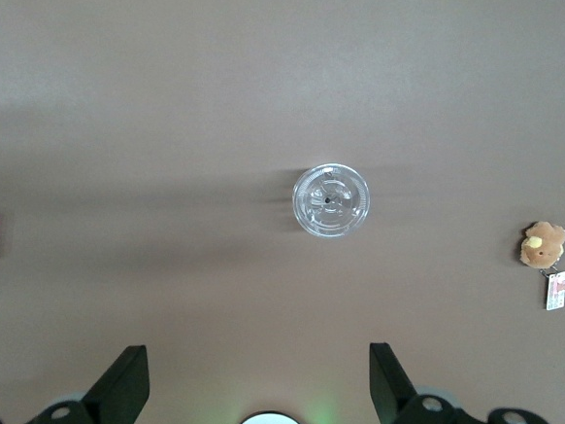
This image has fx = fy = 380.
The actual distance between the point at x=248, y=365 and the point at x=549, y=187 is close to 60.6 cm.
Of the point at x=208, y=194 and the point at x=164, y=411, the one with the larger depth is the point at x=164, y=411.
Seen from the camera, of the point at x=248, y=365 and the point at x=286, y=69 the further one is the point at x=248, y=365.
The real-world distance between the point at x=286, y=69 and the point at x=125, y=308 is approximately 49.5 cm.
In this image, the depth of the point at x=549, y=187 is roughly 61.4 cm.
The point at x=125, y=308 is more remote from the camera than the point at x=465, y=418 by 56.6 cm.
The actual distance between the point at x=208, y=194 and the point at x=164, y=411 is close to 43.7 cm.
